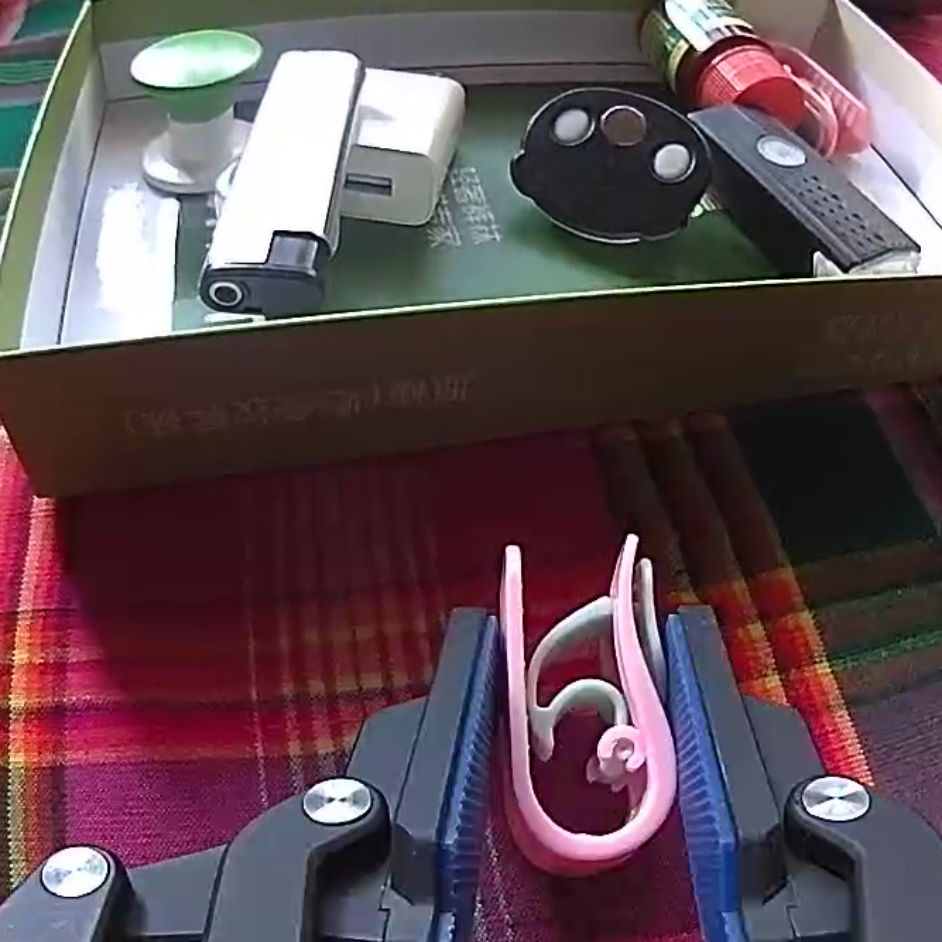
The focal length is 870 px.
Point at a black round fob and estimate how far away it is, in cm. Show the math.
Pixel: (610, 161)
Opposite edges: (530, 124), (695, 206)
Apparent size = √((695 − 530)² + (206 − 124)²) = 184 px
True size ≈ 4.5 cm
Depth = focal length × true size / apparent size = 870 × 4.5 / 184 = 21.3 cm
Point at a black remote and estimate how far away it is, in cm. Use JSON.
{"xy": [798, 205], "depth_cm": 19.7}
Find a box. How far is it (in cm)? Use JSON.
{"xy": [108, 397], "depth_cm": 12.4}
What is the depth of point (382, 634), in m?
0.136
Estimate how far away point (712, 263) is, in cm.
21.0
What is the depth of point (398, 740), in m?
0.088
